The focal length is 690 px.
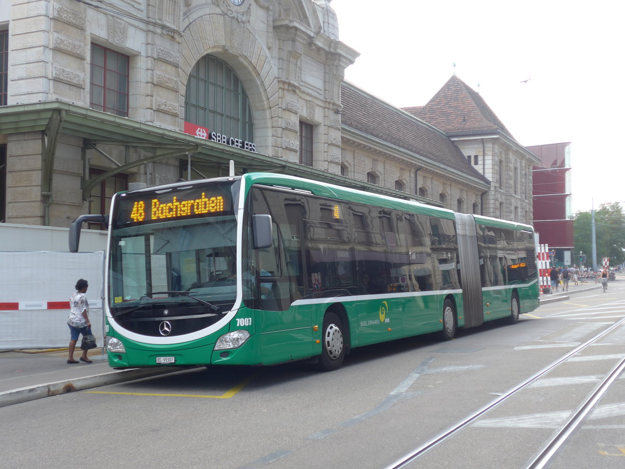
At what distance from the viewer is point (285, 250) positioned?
396 inches

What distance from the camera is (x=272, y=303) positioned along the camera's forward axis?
967 cm

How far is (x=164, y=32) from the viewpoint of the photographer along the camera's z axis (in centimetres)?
1811

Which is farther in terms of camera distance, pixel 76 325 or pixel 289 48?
pixel 289 48

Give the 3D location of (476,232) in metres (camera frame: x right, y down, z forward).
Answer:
(4.43, -0.05, 18.55)

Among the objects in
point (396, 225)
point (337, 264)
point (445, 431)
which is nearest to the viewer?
point (445, 431)

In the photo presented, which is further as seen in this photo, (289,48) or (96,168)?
(289,48)

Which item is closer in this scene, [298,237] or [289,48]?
[298,237]

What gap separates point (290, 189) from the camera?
34.4 feet

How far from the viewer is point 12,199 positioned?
15227 mm

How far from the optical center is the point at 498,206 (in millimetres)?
50125

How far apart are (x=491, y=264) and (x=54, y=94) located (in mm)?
12052

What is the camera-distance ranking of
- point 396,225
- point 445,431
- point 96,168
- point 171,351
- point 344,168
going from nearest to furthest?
point 445,431, point 171,351, point 396,225, point 96,168, point 344,168

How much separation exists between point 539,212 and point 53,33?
6156 centimetres

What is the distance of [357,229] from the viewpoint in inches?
480

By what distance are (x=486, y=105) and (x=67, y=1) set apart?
4461cm

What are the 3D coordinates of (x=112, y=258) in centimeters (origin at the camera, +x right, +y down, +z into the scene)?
(-296, 36, 1014)

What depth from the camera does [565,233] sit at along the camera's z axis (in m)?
67.5

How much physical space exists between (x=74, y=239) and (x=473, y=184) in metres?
37.8

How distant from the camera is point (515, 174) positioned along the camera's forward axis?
54.7 m

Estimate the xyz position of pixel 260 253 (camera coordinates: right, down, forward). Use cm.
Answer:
(-72, 26, 947)

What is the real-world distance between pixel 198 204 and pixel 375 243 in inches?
164

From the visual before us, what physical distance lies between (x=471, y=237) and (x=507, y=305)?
10.6 feet
